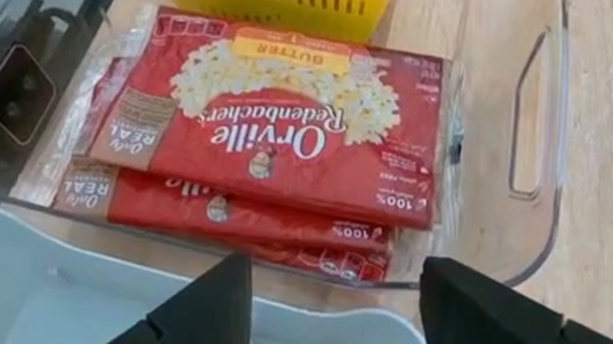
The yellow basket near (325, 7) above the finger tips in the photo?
Yes.
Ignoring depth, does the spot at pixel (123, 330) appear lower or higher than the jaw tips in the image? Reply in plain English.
In the image, the spot at pixel (123, 330) appears lower than the jaw tips.
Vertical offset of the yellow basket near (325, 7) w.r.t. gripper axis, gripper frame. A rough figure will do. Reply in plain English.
In the eye-in-hand camera, the up/down gap between the gripper's aim and the yellow basket near (325, 7) is 4 cm up.
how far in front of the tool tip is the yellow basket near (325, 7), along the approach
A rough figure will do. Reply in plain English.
The axial distance from the jaws to the yellow basket near (325, 7) is 22 cm.
